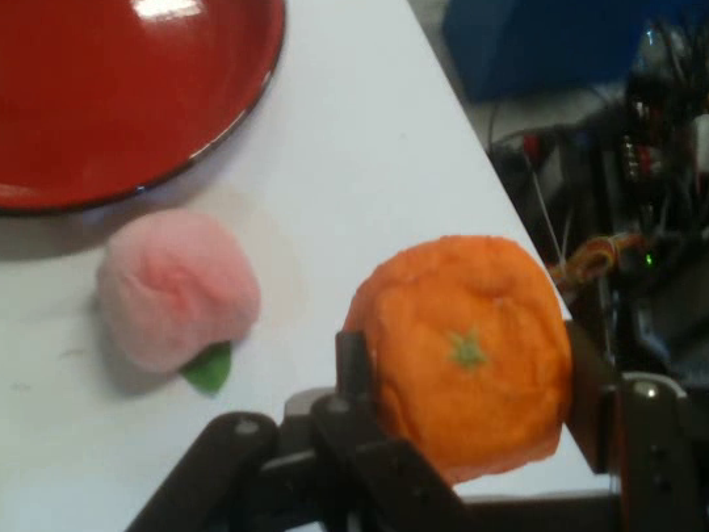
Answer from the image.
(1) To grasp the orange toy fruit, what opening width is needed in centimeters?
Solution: For the orange toy fruit, the width is 4.2 cm.
